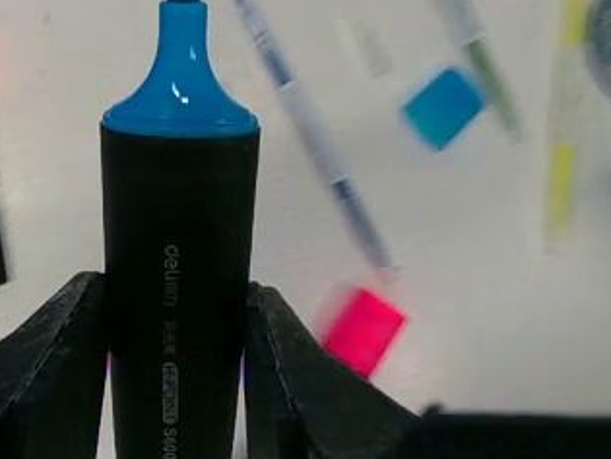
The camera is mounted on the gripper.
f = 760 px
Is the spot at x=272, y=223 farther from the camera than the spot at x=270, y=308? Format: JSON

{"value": true}

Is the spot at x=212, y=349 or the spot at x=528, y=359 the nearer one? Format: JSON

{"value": "spot at x=212, y=349"}

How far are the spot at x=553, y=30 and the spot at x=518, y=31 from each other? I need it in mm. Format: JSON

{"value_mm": 19}

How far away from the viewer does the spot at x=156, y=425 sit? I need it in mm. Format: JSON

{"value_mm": 145}

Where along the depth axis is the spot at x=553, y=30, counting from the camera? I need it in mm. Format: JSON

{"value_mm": 383}

